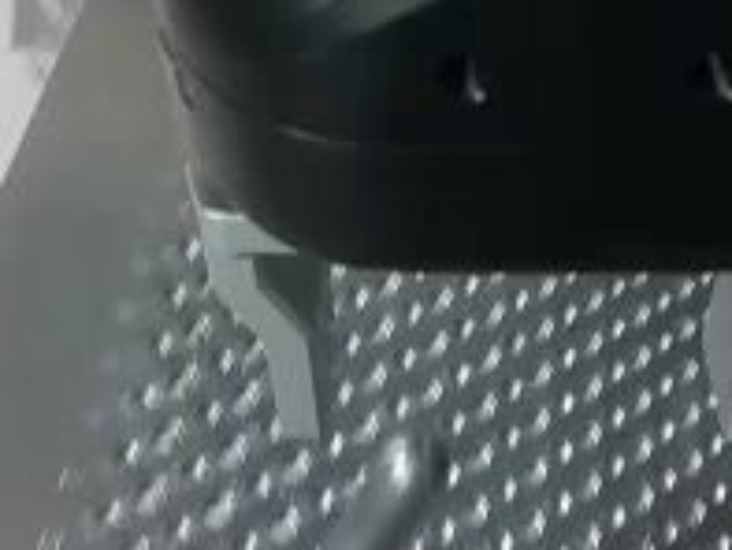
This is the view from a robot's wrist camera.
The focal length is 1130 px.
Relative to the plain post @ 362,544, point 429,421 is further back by 18 centimetres.
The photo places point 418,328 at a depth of 40 centimetres.
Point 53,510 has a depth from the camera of 32 centimetres.
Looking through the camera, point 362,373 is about 38 centimetres away.
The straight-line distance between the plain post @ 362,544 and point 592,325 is 24 centimetres.
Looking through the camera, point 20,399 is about 34 centimetres away.
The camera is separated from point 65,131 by 41 centimetres.
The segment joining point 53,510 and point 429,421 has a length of 12 centimetres.
